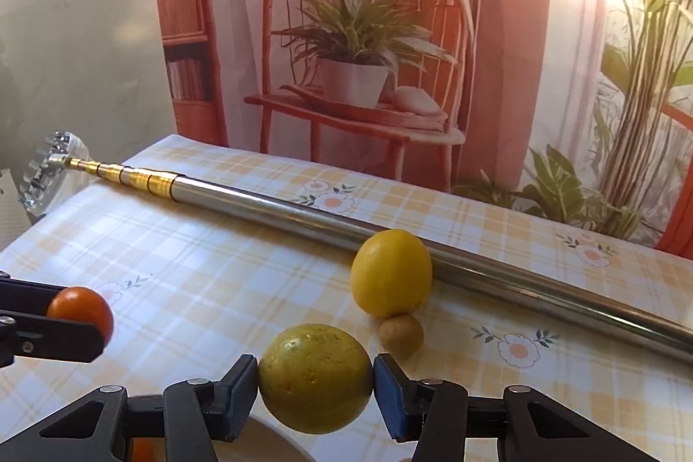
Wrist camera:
Operator: Set the gripper width for the large lemon near column 392, row 269: how wide is it? (in centimeters)
Robot: 5.5cm wide.
Operator: How far from the camera would you say the large lemon near column 392, row 269 is? (in centimeters)
Robot: Estimated at 24.9cm.
